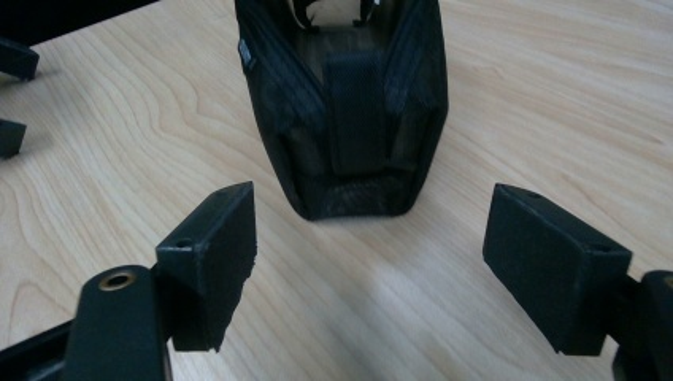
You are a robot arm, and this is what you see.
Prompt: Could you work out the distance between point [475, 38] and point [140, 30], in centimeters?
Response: 28.8 cm.

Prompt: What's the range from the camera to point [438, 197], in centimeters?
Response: 17.1 cm.

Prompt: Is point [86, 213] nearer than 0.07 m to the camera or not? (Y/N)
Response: N.

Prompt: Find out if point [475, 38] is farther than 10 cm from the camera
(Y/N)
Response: Y.

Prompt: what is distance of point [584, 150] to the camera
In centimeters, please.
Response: 18.4 cm.

